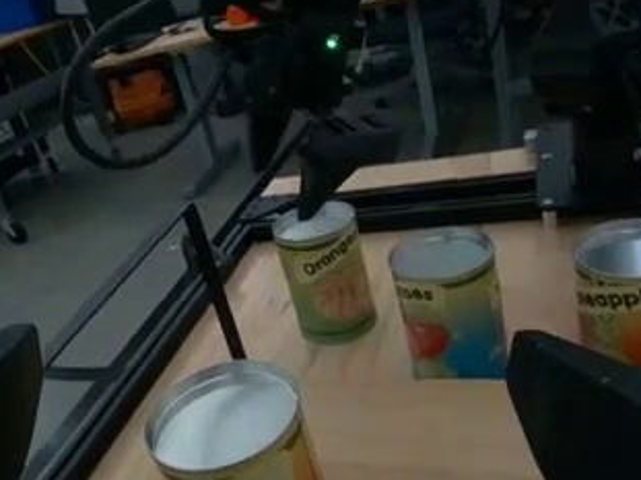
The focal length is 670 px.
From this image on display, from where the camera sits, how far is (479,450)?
1.184ft

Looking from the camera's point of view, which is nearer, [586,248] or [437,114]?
[586,248]

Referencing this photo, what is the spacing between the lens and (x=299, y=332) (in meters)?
0.572

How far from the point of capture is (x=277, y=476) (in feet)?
0.854

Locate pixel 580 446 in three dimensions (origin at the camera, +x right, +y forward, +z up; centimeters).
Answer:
(3.5, 9.6, -2.8)

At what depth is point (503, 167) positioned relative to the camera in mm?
770

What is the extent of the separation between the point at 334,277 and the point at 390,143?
4.83 inches

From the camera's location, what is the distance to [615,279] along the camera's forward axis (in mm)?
387

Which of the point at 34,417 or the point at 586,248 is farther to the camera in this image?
the point at 586,248

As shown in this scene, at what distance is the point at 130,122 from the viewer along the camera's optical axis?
14.909 ft

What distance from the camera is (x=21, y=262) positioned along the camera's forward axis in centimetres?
309.6

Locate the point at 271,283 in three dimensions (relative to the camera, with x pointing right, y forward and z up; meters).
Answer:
(-0.050, 0.659, -0.043)

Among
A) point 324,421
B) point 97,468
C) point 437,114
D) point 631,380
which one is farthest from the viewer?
point 437,114

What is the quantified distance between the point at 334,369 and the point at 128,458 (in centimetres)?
16.7

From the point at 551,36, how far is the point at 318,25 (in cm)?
24.1

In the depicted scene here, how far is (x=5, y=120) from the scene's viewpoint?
3.640 m

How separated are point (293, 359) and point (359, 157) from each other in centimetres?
18.3

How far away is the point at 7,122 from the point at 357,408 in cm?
388.8

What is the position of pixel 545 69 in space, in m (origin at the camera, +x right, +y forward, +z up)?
(0.186, 0.592, 0.144)

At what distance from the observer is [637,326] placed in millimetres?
392

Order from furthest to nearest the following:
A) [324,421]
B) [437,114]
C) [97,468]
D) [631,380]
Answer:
[437,114] → [97,468] → [324,421] → [631,380]

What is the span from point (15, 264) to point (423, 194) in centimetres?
284.2

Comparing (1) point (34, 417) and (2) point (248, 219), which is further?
(2) point (248, 219)
